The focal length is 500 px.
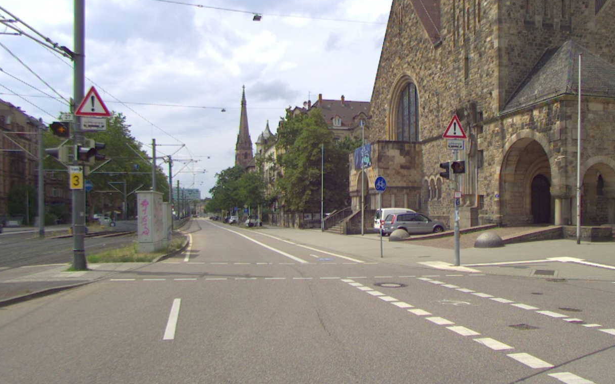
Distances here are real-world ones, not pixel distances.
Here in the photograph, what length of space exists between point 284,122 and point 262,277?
4692cm

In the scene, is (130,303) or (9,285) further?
(9,285)

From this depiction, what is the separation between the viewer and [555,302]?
8275mm

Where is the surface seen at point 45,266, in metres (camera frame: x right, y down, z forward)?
(-6.91, 1.92, 13.78)

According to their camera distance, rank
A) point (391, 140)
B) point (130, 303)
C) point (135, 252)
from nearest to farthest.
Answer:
point (130, 303), point (135, 252), point (391, 140)

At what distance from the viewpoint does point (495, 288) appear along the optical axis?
10.0 metres

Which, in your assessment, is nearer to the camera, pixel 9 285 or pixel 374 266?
pixel 9 285

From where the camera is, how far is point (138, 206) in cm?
1747

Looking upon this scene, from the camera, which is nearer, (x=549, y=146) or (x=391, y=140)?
(x=549, y=146)

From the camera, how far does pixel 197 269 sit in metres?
13.1

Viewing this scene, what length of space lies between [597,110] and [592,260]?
1141cm

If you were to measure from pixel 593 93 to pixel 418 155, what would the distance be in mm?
16061

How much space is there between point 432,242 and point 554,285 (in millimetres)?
13401

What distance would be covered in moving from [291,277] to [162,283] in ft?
9.61

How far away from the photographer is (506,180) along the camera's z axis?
92.8 ft

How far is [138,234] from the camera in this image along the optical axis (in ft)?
57.1

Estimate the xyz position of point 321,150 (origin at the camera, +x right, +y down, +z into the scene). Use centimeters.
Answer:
(155, -409, 5256)

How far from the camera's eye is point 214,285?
10372 mm

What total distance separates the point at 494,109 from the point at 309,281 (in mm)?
22060

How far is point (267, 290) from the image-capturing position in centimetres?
983

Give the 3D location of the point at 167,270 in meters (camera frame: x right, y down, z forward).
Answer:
(-3.50, 1.92, 12.86)

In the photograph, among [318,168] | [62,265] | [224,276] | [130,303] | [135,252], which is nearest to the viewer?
[130,303]

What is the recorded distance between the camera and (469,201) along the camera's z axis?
30947 millimetres
